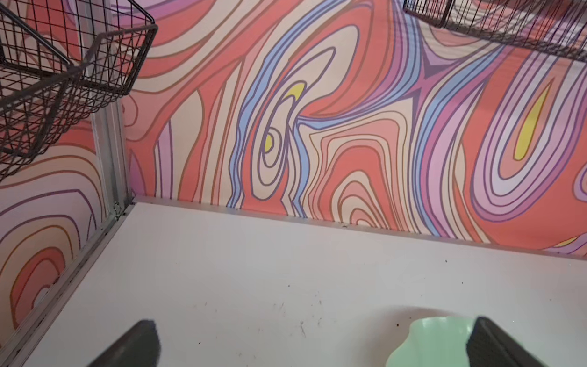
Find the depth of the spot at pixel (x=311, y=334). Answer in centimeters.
44.0 centimeters
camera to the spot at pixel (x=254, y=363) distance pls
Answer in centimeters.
40.0 centimeters
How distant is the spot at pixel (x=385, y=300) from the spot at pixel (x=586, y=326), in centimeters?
34.8 centimeters
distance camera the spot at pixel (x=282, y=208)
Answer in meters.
0.648 meters
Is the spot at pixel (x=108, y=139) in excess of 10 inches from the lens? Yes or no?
Yes
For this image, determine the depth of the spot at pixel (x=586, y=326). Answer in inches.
20.3 inches
